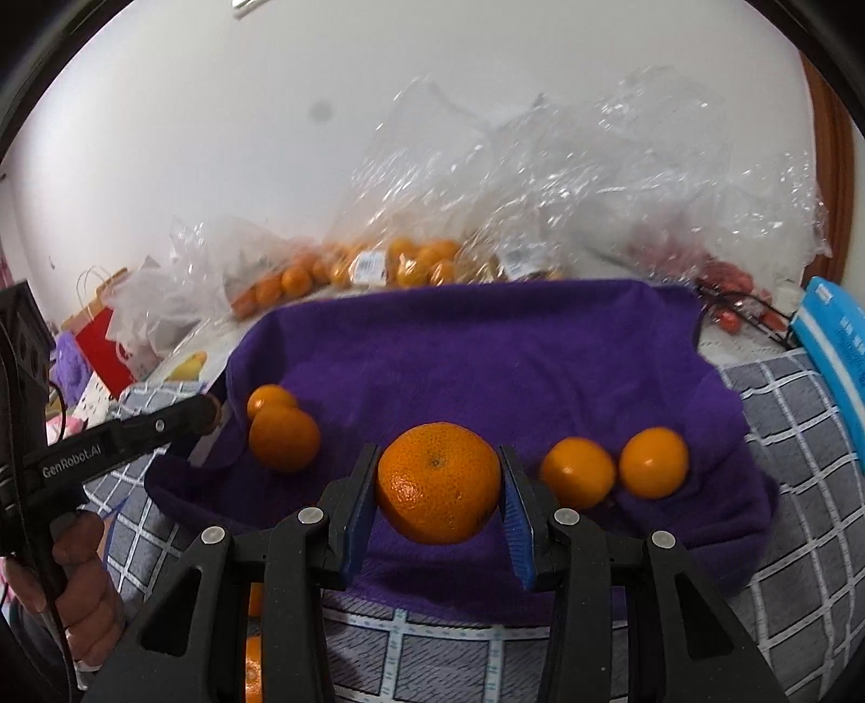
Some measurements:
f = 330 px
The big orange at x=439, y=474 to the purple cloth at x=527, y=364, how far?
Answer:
138mm
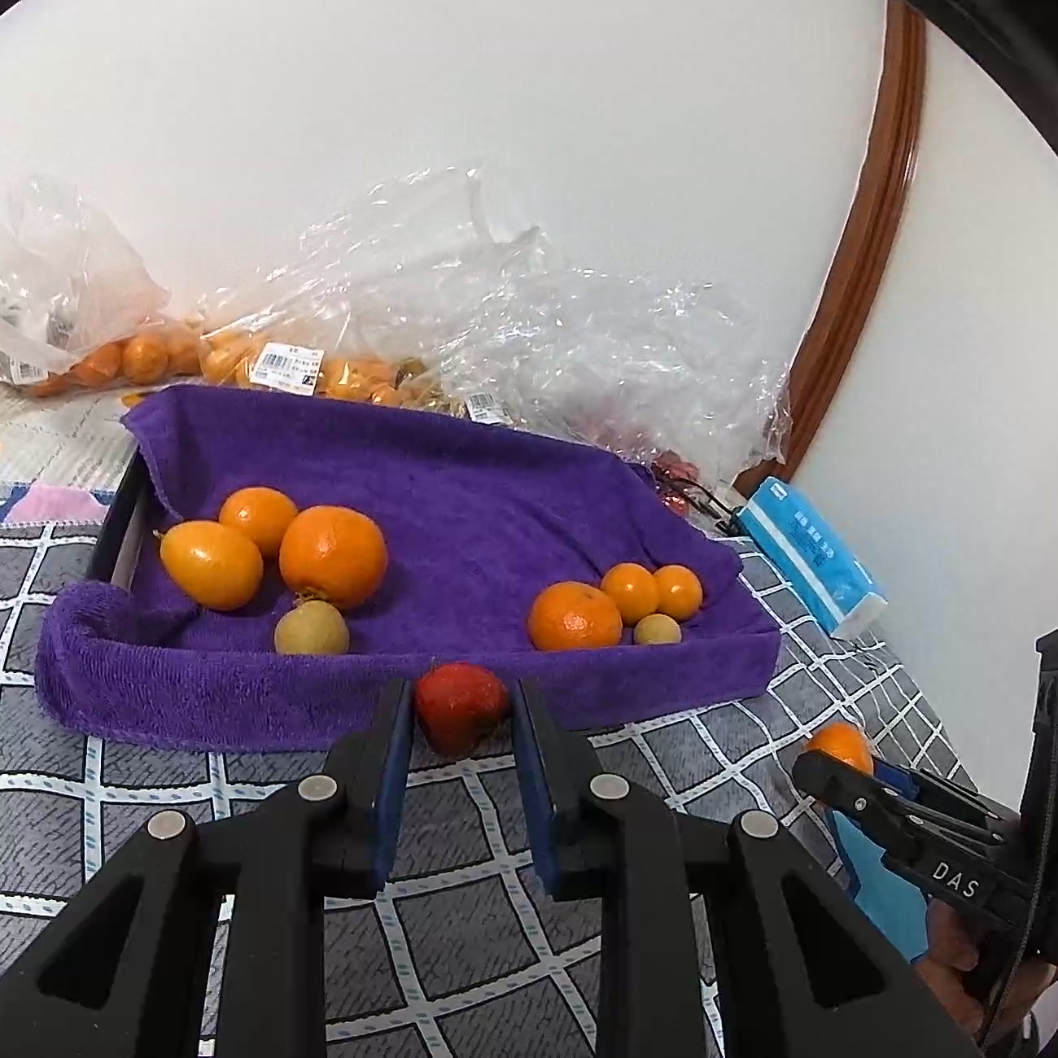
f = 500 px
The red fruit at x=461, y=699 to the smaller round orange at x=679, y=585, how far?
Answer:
196mm
